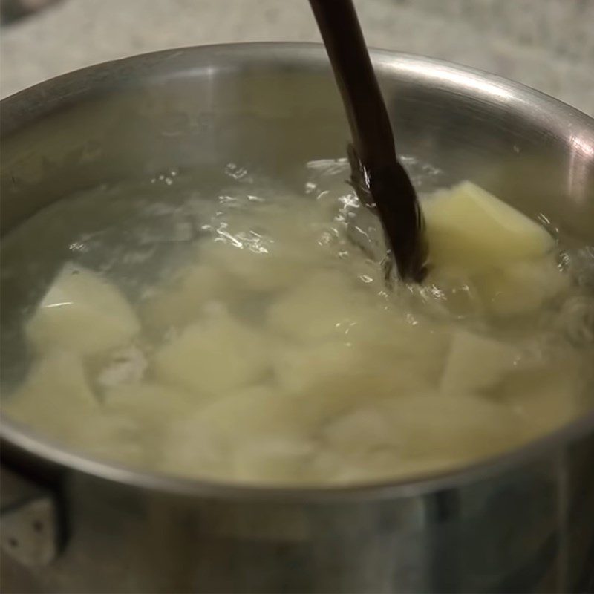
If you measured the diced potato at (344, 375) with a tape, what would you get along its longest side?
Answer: About 5.1 cm
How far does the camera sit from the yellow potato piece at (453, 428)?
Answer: About 47.9 cm
